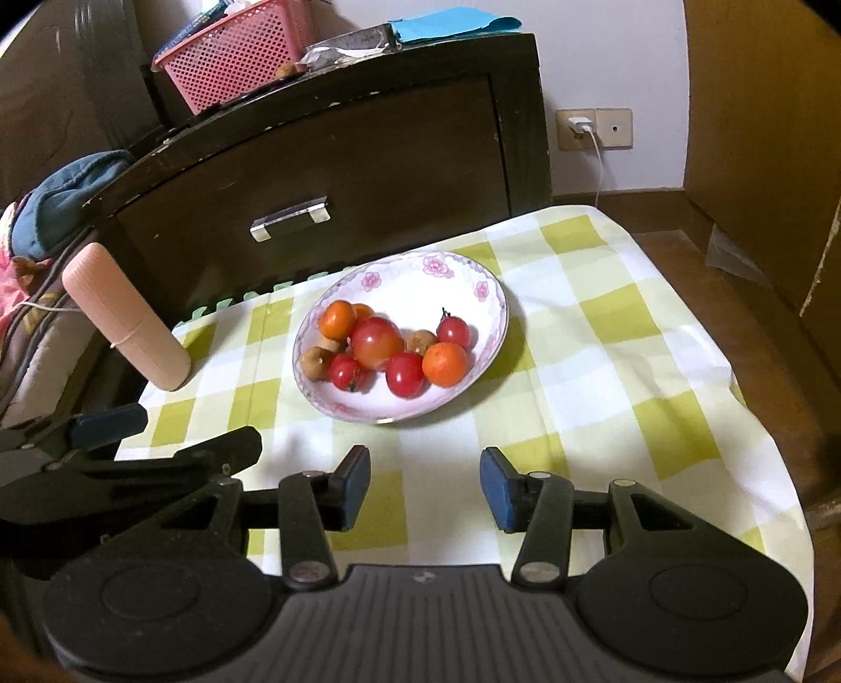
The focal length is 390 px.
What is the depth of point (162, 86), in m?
0.433
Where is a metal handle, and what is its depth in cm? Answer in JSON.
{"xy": [299, 217], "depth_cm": 37.0}
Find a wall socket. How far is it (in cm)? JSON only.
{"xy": [614, 124], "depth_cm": 62.8}
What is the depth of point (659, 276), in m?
0.297
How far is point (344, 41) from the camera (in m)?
0.378
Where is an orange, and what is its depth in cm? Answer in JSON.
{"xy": [445, 359], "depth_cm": 27.8}
